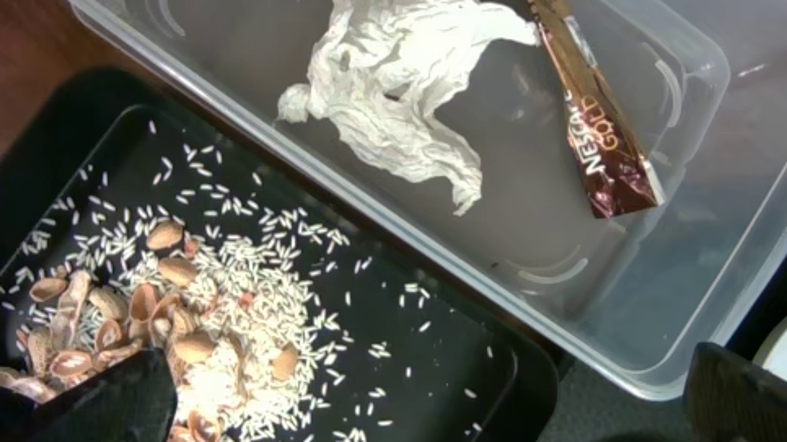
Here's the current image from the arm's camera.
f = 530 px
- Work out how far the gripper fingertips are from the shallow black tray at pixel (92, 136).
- Around 25.2 centimetres
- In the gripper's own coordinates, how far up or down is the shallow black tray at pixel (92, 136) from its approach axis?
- 2.2 centimetres down
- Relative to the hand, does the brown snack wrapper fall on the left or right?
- Right
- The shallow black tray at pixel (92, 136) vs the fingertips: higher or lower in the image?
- Higher
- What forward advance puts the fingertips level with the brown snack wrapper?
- Around 17.4 centimetres
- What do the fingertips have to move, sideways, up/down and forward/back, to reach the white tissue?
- 1.7 centimetres left, 2.1 centimetres up, 17.8 centimetres forward
